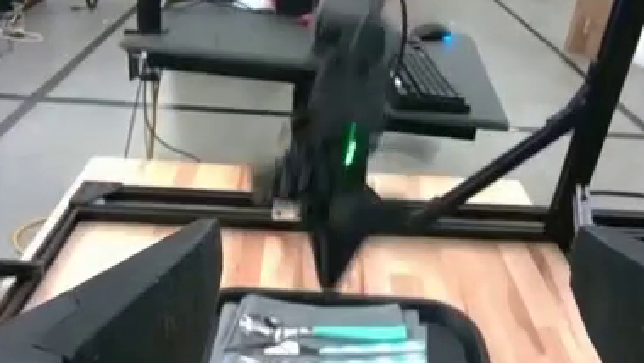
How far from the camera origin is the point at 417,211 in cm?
83.1

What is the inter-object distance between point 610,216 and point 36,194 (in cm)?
216.6

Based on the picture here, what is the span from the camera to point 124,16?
4.25 m

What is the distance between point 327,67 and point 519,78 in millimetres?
3340

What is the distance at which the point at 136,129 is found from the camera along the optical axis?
110.74 inches

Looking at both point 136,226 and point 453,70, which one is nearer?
point 136,226

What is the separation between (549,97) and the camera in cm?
328.3

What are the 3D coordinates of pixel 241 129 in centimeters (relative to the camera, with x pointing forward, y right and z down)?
(276.8, -40.0, -26.3)

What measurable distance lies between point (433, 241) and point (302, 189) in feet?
1.28

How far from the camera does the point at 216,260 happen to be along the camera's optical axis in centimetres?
10.4

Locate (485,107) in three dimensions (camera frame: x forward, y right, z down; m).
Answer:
(1.117, 0.340, -0.153)

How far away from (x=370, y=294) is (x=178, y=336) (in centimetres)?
66.4

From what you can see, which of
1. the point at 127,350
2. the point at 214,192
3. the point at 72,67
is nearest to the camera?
the point at 127,350

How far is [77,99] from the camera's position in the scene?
3059 mm

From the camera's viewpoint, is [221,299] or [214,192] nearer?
[221,299]

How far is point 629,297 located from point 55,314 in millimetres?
83

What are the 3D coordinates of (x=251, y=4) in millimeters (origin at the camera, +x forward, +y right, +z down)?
(1325, -170, -433)

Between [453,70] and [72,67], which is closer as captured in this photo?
[453,70]

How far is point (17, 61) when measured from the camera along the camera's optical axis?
341.8cm

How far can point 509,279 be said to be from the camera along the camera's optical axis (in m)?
0.77

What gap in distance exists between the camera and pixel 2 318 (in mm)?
643

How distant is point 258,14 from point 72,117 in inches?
76.67

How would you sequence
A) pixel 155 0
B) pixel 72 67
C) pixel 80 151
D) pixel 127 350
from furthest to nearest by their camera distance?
pixel 72 67
pixel 80 151
pixel 155 0
pixel 127 350
